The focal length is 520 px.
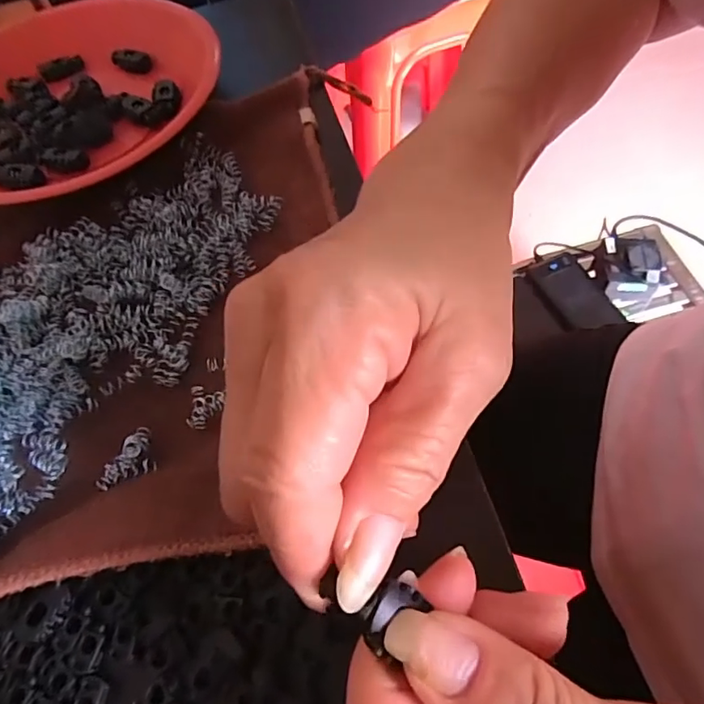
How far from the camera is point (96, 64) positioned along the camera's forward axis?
36.1cm

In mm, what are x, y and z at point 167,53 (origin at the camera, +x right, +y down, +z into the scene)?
(-123, -199, 348)

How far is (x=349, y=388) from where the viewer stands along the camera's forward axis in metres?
0.11

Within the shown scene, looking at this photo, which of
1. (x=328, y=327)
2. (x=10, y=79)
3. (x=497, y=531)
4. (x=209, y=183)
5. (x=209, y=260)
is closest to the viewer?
(x=328, y=327)

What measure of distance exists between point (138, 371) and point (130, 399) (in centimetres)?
1.3

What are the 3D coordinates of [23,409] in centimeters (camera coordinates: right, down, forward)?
(-14.4, 2.5, 22.8)

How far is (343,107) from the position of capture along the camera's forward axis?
54.93 inches

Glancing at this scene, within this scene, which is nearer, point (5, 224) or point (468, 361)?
point (468, 361)

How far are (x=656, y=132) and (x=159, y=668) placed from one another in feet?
2.99

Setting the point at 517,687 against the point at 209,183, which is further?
the point at 209,183

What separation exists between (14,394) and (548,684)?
0.23m

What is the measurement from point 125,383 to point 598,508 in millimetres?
289

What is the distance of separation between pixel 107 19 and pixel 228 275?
0.782 feet

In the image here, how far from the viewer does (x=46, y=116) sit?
0.32 m

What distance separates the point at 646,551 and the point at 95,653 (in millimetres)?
262

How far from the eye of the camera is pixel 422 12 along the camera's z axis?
32.95 inches

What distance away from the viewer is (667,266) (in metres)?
0.74

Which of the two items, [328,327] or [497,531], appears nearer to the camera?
[328,327]

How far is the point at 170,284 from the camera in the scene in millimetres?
254

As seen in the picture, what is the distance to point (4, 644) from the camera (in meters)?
0.19

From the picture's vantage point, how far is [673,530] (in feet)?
0.86

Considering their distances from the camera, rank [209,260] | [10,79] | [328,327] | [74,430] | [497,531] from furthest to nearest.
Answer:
[10,79]
[209,260]
[74,430]
[497,531]
[328,327]

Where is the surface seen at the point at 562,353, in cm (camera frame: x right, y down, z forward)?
(19.0, 0.1, 47.1)
